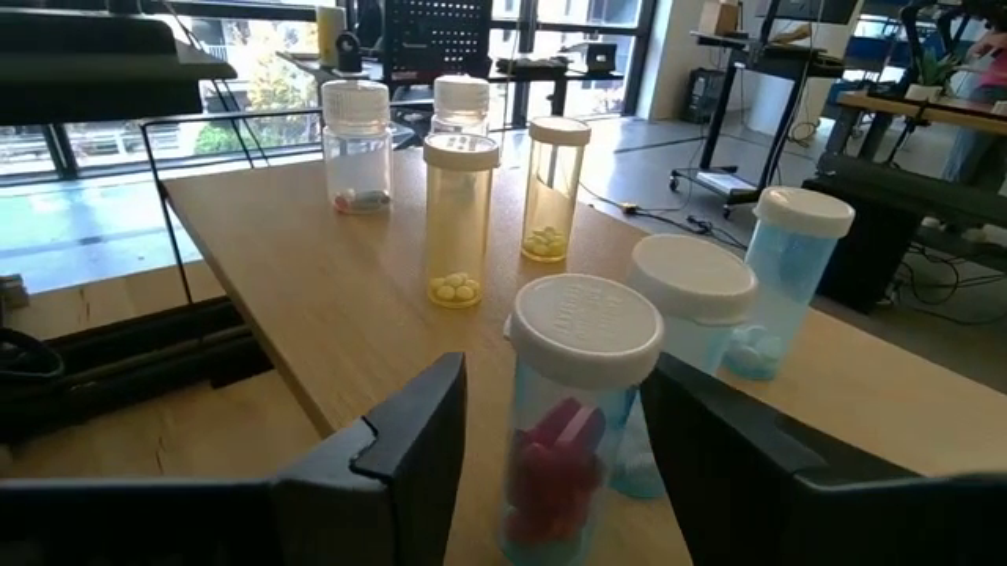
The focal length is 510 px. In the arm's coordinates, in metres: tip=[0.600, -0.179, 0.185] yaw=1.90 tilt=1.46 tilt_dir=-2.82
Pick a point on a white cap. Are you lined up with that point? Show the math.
White cap: pixel (689, 275)
Where the gripper would land if lowered vertically: (562, 369)
Offset right in the picture ≈ 0.023 m
Offset up in the picture ≈ 0.003 m
Picture right, in the arm's axes = (cos(yaw), sin(yaw)) = (cos(1.90), sin(1.90)) = (-0.323, 0.946)
Picture up, in the arm's axes = (-sin(yaw), cos(yaw)) = (-0.946, -0.323)
Move = offset right · picture right + offset up · picture up = 0.023 · (-0.323, 0.946) + 0.003 · (-0.946, -0.323) = (-0.010, 0.021) m
Goal = tip + move = (0.600, -0.179) + (-0.010, 0.021) = (0.590, -0.158) m
Distance to move = √((-0.010)² + 0.021²) = 0.023 m
Lined up (within 0.02 m)? 0.023 ≥ 0.02, so no
